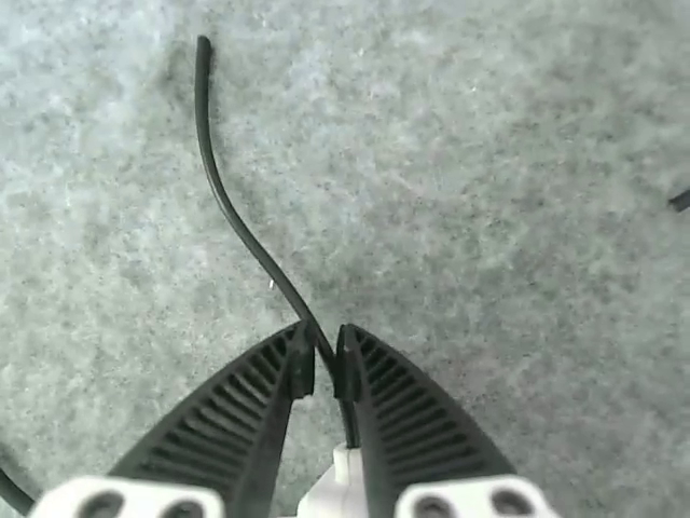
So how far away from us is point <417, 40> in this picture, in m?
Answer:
about 0.139 m
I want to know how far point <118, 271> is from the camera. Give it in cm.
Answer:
about 15.2 cm
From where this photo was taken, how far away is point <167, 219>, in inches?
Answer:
about 5.9 in
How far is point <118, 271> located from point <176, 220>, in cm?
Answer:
about 2.4 cm
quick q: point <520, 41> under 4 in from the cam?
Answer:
no
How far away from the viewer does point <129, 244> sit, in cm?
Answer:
about 15.1 cm
